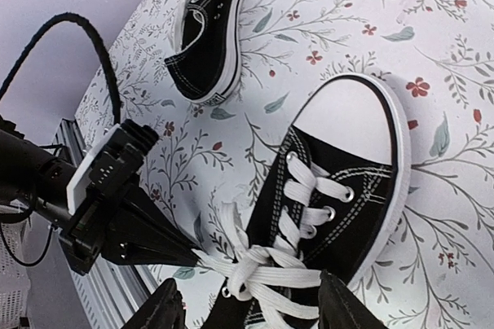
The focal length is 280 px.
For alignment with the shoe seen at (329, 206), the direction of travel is right.
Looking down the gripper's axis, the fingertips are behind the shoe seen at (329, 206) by 2.5 in.
